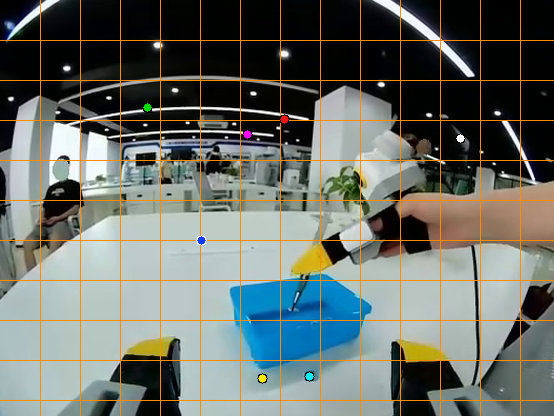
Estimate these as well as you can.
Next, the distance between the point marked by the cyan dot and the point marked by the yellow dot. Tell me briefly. The distance is about 5 cm.
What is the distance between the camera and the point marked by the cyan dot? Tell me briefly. About 20 cm from the camera.
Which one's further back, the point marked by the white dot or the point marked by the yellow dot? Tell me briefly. The point marked by the white dot is farther.
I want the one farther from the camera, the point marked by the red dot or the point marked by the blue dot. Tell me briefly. It's the point marked by the red dot.
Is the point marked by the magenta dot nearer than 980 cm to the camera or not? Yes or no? yes
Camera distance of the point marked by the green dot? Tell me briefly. About 408 cm.
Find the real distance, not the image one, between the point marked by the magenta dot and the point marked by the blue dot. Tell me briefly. 478 cm
